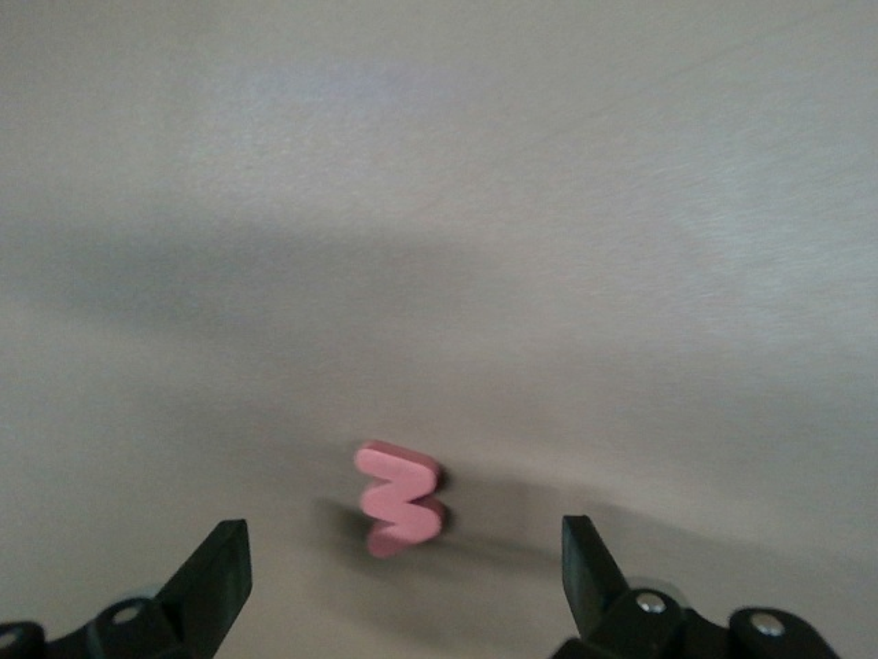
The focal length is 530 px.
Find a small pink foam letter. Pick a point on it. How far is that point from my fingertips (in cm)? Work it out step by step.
Where the fingertips would meet: at (407, 525), depth ≈ 16.4 cm
Small pink foam letter: at (398, 500), depth ≈ 16.4 cm
Ahead = object depth - fingertip depth = 16.4 - 16.4 = 0.0 cm
Right of the fingertips ≈ -0.3 cm
Down from the fingertips ≈ -0.8 cm
Total distance = √(ahead² + right² + down²) = √(0.0² + (-0.3)² + (-0.8)²) = 0.9 cm
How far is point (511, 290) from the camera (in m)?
0.156
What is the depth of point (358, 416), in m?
0.168
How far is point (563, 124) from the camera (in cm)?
14.8
